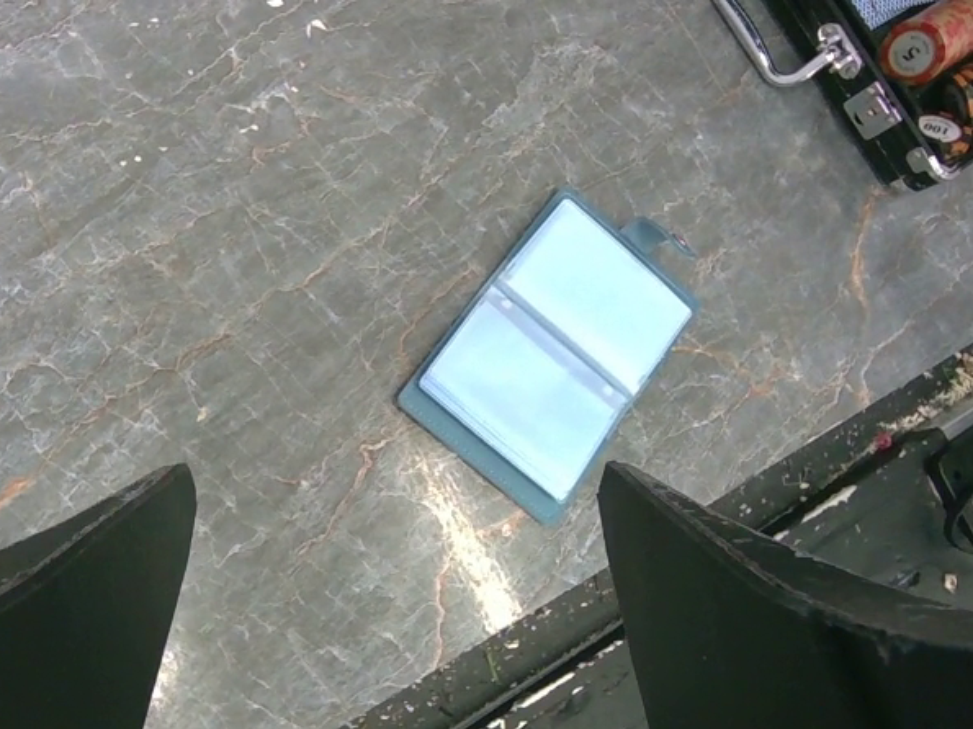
Query: Is the light-blue card holder at (525, 384) rightward of where the gripper currently is? Yes or no?
Result: Yes.
Query: In the direction the gripper is pointing, how far off is the light-blue card holder at (525, 384)? Reply in plain English.
Result: Looks like 15.6 centimetres.
